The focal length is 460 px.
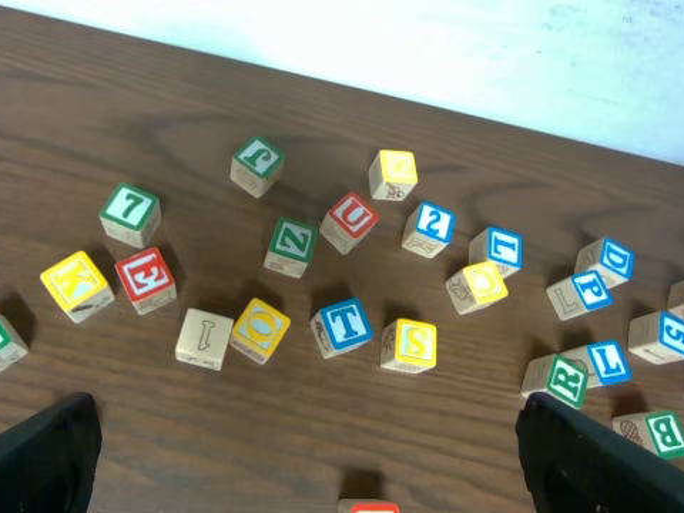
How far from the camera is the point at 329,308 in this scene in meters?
0.316

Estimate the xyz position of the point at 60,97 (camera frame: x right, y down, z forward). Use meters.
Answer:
(-0.227, -0.128, 0.353)

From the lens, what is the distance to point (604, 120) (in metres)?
0.474

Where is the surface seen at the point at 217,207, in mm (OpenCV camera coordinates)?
(-98, -38, 354)

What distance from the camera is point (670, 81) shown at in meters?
0.428

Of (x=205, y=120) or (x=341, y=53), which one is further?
(x=341, y=53)

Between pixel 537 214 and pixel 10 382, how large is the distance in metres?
0.438

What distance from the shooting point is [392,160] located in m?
0.381

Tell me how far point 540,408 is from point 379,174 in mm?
307

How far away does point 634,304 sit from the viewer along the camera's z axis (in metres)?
0.433

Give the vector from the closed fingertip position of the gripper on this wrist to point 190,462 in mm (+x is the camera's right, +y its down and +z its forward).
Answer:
(-87, 95, 187)

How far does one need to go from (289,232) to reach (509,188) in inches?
9.06

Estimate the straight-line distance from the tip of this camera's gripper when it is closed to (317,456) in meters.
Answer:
0.232

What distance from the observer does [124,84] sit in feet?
1.226

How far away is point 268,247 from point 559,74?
0.302m

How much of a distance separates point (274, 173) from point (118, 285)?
0.140 metres

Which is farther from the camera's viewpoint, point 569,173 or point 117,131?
point 569,173

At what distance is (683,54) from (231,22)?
14.85 inches

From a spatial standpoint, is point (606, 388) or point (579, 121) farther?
point (579, 121)

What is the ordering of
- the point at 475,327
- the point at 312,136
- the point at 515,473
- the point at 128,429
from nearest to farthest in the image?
the point at 128,429, the point at 515,473, the point at 475,327, the point at 312,136

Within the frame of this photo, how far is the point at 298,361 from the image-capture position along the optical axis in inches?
12.83

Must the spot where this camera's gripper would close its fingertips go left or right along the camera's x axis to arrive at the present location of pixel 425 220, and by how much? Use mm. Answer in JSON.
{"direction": "right", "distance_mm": 72}

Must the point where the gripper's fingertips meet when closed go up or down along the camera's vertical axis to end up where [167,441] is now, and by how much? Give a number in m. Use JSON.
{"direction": "down", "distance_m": 0.082}

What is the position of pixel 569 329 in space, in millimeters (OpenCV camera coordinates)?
(189, 61, 401)

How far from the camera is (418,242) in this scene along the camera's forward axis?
37.4 centimetres

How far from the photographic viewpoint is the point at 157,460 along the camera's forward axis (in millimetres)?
276

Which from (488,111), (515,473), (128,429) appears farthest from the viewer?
(488,111)
